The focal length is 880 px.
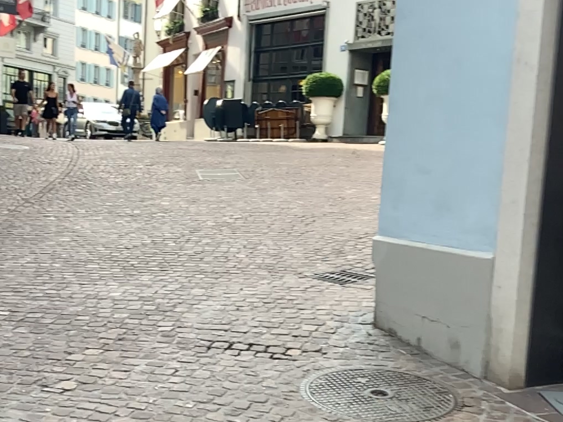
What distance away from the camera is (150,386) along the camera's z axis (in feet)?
13.6

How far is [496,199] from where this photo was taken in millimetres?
4536

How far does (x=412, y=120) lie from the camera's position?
16.2 ft

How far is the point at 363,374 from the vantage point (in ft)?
14.6

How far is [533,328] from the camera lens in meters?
4.47

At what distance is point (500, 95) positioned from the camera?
4554mm

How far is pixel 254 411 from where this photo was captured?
3.84 m

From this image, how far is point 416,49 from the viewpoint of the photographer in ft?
16.3

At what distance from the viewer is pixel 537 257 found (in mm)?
4438
